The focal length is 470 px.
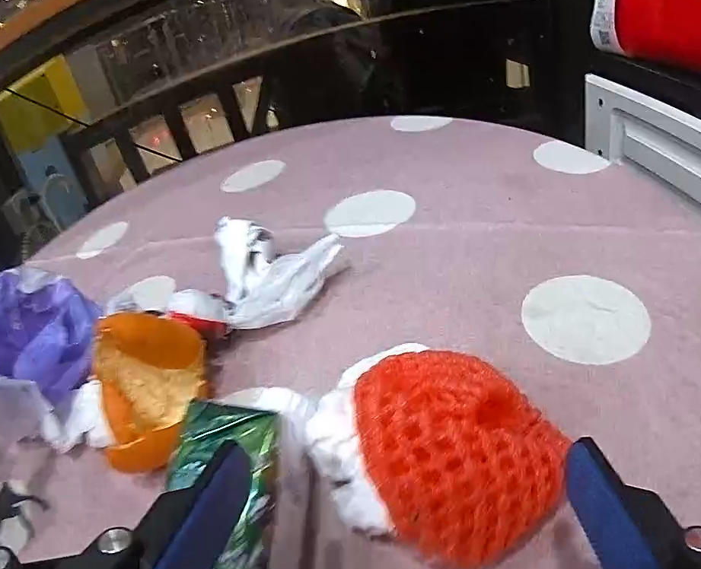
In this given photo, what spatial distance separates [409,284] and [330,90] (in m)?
0.979

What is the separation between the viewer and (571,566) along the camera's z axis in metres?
0.131

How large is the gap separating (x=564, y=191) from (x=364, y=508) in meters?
0.275

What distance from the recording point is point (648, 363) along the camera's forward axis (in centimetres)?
18.9

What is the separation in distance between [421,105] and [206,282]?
40.14 inches

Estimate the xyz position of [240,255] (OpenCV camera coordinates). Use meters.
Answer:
(-0.072, -0.020, 0.302)

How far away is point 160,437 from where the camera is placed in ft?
0.654

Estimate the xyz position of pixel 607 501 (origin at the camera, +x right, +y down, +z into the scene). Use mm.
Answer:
(51, 44, 77)

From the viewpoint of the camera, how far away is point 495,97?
1196 mm

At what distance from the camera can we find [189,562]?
0.247 feet

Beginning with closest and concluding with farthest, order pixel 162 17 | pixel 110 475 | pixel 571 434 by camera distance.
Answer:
pixel 571 434
pixel 110 475
pixel 162 17

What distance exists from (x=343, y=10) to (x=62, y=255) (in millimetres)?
943

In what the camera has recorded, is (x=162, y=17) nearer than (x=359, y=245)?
No

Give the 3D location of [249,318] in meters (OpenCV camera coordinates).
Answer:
(-0.059, 0.019, 0.266)

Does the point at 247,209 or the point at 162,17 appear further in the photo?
the point at 162,17

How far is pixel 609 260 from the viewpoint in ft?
0.826

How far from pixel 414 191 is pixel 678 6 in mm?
390

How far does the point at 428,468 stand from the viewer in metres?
0.130

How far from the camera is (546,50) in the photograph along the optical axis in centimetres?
106.3

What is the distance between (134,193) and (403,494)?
570mm

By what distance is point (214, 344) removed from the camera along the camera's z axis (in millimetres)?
281

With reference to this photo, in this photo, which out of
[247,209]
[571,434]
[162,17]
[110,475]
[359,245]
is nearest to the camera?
[571,434]

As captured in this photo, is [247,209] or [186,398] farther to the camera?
[247,209]
